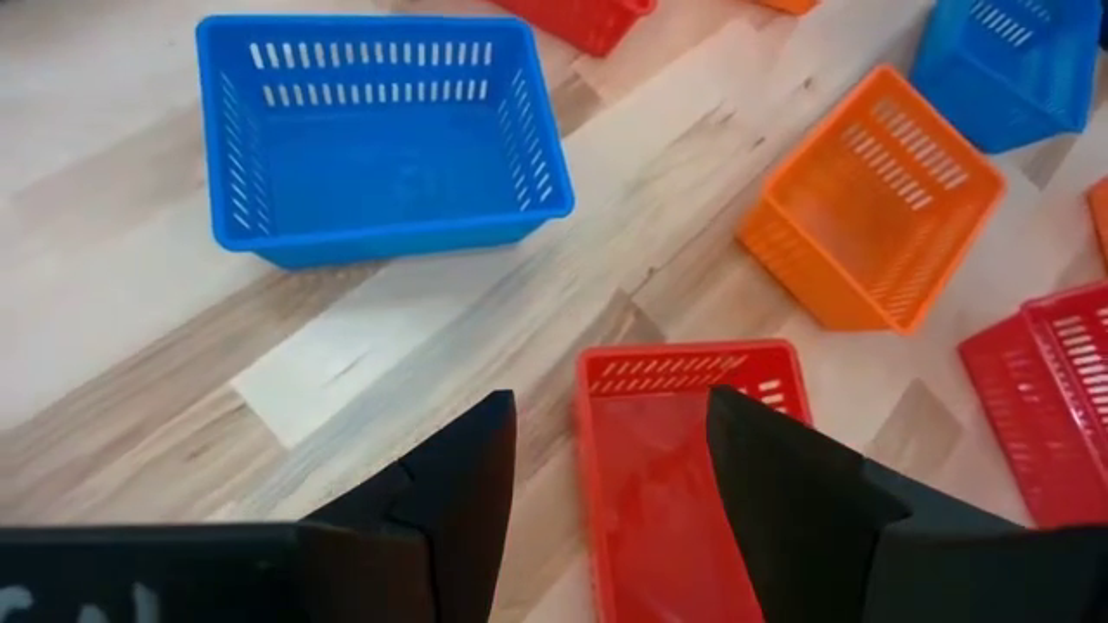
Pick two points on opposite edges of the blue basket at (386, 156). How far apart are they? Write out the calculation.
Physical span ≈ 15.3 cm
Opposite edges: (206, 146), (553, 117)
Span in the image = √((553 − 206)² + (146 − 117)²) = 348 px
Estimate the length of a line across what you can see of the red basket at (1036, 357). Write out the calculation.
Physical span ≈ 13.8 cm
Opposite edges: (1033, 301), (1033, 516)
Span in the image = 516 − 301 = 215 px
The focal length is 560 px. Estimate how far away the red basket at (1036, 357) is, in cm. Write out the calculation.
Depth = focal length × physical span ÷ span in the image = 560 × 13.8 ÷ 215 = 35.9 cm
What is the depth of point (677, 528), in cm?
28.9
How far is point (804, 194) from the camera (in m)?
0.39
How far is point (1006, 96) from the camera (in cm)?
40.3
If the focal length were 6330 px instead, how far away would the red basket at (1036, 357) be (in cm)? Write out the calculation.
Depth = focal length × physical span ÷ span in the image = 6330 × 13.8 ÷ 215 = 406.3 cm
